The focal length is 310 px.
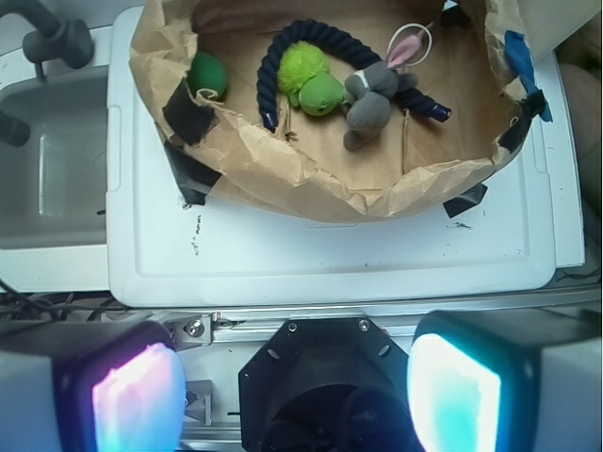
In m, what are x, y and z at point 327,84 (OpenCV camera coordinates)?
(0.034, -0.120, 0.251)

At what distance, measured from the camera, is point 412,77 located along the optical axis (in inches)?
9.79

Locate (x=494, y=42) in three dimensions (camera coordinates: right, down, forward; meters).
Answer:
(0.135, -0.122, 0.187)

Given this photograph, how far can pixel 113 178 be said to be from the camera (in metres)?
0.288

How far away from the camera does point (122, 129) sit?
0.289 m

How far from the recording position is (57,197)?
12.27 inches

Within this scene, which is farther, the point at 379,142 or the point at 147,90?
the point at 379,142

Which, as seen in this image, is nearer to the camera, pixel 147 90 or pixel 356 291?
pixel 147 90

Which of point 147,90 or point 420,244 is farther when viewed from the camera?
point 420,244

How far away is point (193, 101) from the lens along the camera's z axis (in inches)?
6.17

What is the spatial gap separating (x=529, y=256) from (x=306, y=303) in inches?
8.18

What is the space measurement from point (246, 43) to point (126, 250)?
0.223m

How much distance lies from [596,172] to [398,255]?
0.707ft

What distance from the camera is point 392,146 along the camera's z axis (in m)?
0.275

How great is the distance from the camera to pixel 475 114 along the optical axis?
268 millimetres

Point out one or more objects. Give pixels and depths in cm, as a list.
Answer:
- gray animal (370, 103): 22.8 cm
- basin (57, 169): 31.4 cm

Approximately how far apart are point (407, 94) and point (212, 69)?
167 mm

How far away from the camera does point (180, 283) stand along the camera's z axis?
0.280 metres
